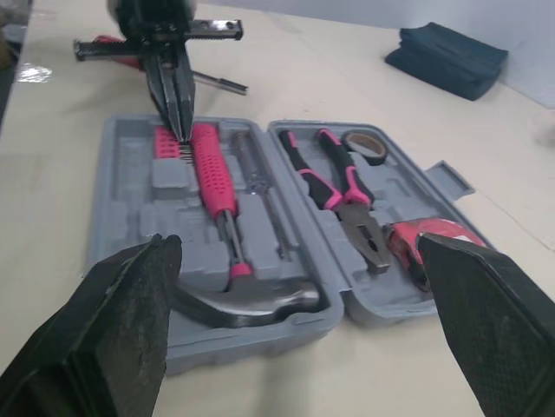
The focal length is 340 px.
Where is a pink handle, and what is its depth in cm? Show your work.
Pixel: (212, 173)
Edge pixels: (197, 173), (227, 166)
Span in the image = √((227 − 197)² + (173 − 166)²) = 31 px
True span ≈ 2.2 cm
Depth = focal length × true span ÷ span in the image = 340 × 2.2 ÷ 31 = 24.1 cm
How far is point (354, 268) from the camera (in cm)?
19.8
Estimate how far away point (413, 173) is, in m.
0.29
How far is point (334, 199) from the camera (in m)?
0.24
